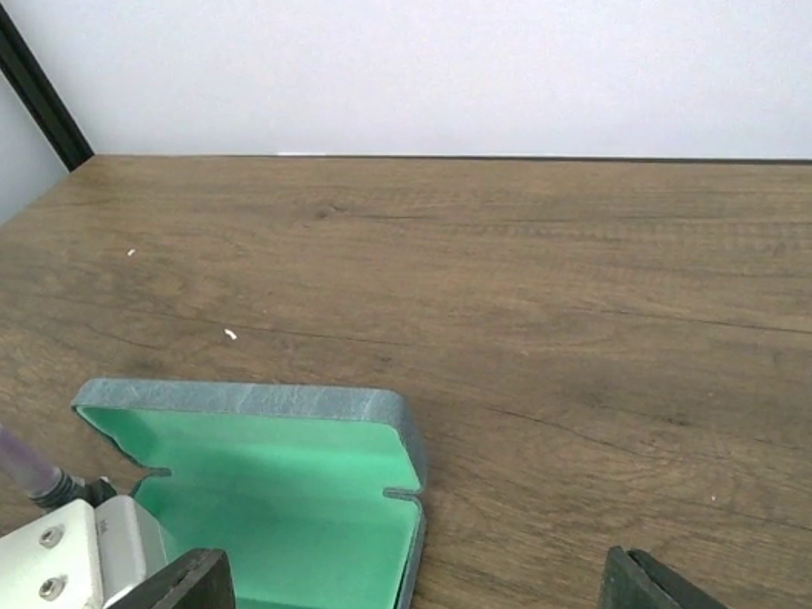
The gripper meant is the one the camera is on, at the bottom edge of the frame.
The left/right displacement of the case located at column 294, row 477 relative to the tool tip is 6 cm to the left.
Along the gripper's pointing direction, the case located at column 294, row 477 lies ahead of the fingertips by 18 cm.
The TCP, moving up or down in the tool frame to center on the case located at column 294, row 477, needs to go 10 cm down.
